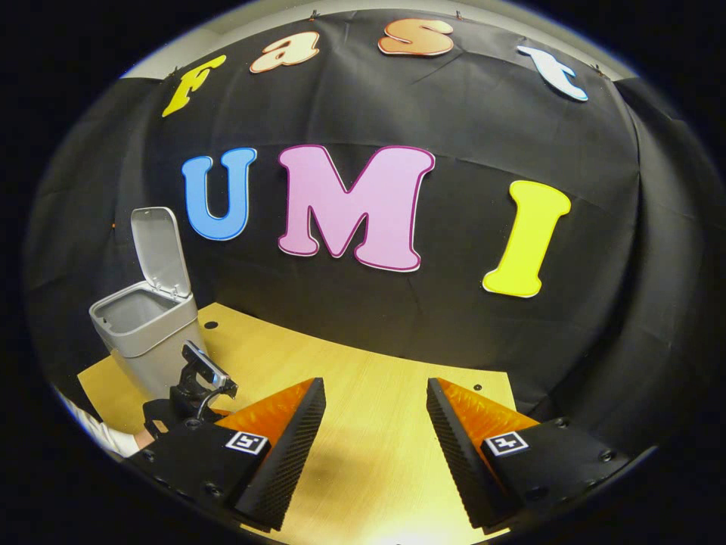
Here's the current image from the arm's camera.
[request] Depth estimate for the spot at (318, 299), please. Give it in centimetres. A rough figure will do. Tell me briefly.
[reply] The spot at (318, 299) sits about 68 cm away.
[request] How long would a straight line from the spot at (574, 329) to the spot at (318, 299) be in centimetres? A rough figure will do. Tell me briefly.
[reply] Around 76 cm, point to point.
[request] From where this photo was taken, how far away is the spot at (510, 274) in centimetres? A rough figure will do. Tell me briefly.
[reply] It's about 48 cm away.
